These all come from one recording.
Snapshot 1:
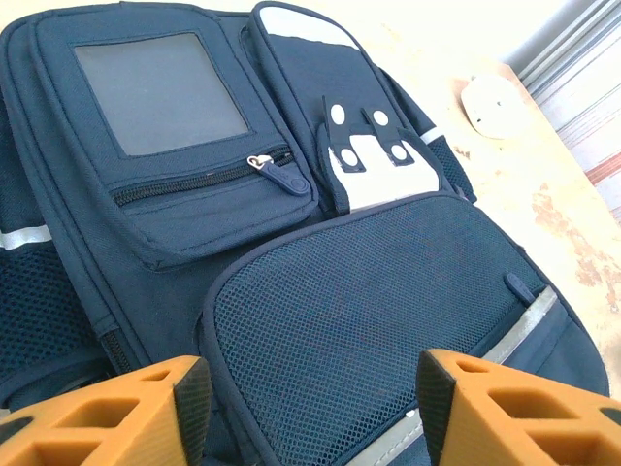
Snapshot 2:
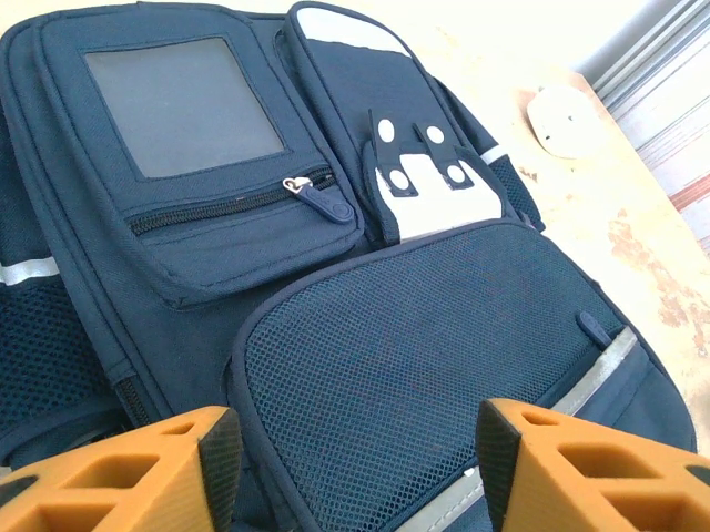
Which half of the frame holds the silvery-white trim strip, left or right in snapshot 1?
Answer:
Left.
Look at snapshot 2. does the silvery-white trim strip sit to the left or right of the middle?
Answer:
Left.
